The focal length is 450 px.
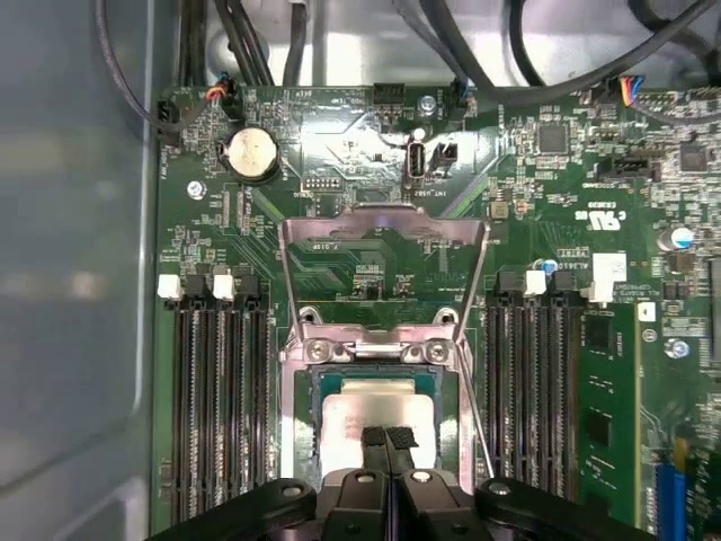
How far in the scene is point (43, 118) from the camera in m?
0.122

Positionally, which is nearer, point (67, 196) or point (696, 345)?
point (67, 196)

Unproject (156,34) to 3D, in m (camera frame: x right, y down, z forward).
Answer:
(-0.084, -0.100, 0.184)

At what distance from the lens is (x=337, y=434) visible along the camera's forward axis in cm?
17.1

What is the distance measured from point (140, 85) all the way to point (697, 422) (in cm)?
26.0

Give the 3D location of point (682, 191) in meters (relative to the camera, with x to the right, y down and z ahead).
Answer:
(0.134, -0.035, 0.183)

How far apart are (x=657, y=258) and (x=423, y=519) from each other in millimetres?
152

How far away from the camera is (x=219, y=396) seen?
0.179 metres

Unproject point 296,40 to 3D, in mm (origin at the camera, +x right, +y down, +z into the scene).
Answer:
(-28, -107, 202)

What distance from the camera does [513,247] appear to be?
182 mm

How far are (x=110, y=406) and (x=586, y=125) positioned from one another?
0.700ft

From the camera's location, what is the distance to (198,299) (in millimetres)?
169

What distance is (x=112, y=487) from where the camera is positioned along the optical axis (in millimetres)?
157

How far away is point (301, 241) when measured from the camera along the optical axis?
0.181 meters

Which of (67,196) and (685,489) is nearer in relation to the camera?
(67,196)

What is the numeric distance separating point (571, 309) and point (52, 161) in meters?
0.183

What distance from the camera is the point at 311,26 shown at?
0.202 m

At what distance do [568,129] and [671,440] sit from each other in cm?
13.3

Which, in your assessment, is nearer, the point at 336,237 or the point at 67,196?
the point at 67,196

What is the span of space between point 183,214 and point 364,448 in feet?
0.383

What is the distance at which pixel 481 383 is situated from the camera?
7.03 inches
